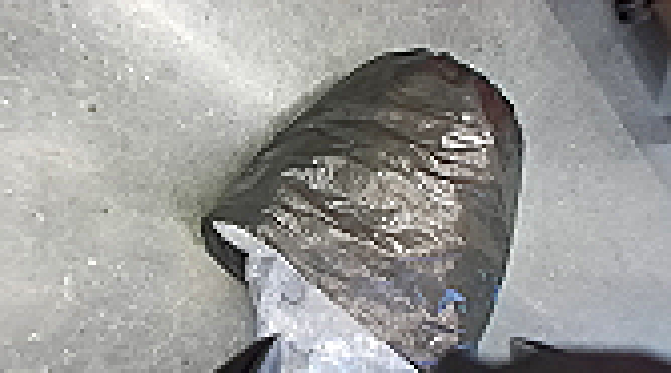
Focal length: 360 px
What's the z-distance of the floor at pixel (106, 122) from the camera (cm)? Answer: 35.0 cm
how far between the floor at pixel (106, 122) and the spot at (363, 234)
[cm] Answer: 26.9 cm
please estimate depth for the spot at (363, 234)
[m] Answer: 0.299 m
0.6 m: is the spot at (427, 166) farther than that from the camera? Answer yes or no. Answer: no
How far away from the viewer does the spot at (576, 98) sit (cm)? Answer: 77.0 cm
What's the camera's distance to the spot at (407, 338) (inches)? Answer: 12.2 in
